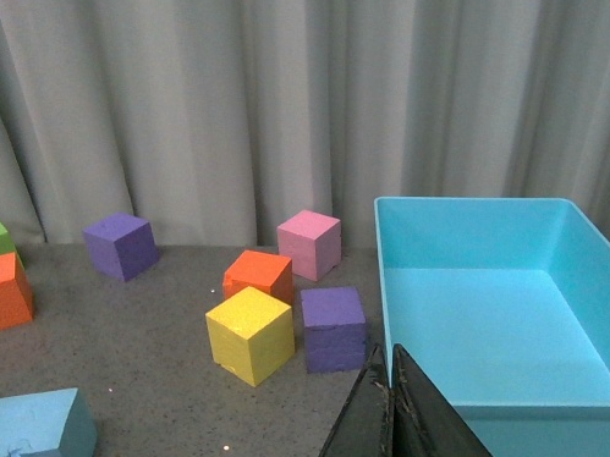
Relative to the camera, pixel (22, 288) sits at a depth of 567 millimetres.
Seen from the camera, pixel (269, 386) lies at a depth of 460 millimetres.
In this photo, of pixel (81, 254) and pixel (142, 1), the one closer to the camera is pixel (142, 1).
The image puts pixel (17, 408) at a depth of 375 millimetres.
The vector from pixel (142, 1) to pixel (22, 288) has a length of 355 millimetres.
